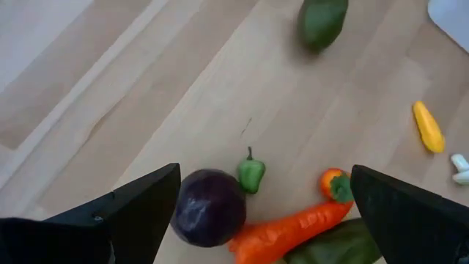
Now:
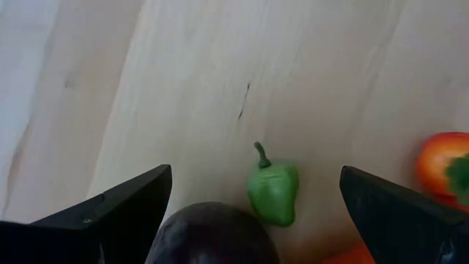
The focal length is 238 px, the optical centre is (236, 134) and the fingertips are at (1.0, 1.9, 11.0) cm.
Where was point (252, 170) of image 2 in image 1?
[242, 160]
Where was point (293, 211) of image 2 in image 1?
[258, 186]
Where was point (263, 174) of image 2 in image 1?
[249, 161]
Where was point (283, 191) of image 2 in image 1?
[257, 174]
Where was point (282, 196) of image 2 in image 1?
[255, 176]
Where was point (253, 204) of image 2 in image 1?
[240, 176]
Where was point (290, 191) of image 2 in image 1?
[260, 175]
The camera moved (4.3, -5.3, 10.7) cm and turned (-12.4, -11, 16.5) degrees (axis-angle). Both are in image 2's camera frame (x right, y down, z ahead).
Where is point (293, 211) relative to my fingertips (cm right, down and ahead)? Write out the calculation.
In image 1: (258, 186)
Lens distortion: small
Corrected for the turn = (258, 186) rotated by (12.4, 11, -16.5) degrees = (311, 120)
Disparity in y = 120 - 211 = -91 px
Pixels from centre = 120 - 134 = -14 px
Depth = (focal length * move down - pixels from centre * move ahead) / disparity = (238 * (-5.3) - (-14) * 10.7) / (-91) = (-1261.4 - (-149.8)) / (-91) = -1111.6 / (-91) = 12.2 cm
Right of the camera = (x - centre x) * depth / focal length = (293 - 236) * 12.2 / 238 = 2.9 cm
Down from the camera = (y - centre y) * depth / focal length = (211 - 134) * 12.2 / 238 = 3.9 cm
From the fingertips = (right, down, depth) - fingertips = (2.9, 3.9, 12.2) - (1.0, 1.9, 11.0) = (1.9, 2.0, 1.2) cm
Between the fingers? no
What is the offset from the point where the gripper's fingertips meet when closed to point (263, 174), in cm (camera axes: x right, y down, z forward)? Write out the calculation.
In image 1: (249, 161)
Lens distortion: small
Corrected for the turn = (249, 161) rotated by (12.4, 11, -16.5) degrees = (295, 98)
Disparity in y = 98 - 174 = -76 px
Pixels from centre = 98 - 134 = -36 px
Depth = (focal length * move down - pixels from centre * move ahead) / disparity = (238 * (-5.3) - (-36) * 10.7) / (-76) = (-1261.4 - (-385.2)) / (-76) = -876.2 / (-76) = 11.5 cm
Right of the camera = (x - centre x) * depth / focal length = (263 - 236) * 11.5 / 238 = 1.3 cm
Down from the camera = (y - centre y) * depth / focal length = (174 - 134) * 11.5 / 238 = 1.9 cm
From the fingertips = (right, down, depth) - fingertips = (1.3, 1.9, 11.5) - (1.0, 1.9, 11.0) = (0.3, 0.0, 0.5) cm
Between the fingers? maybe
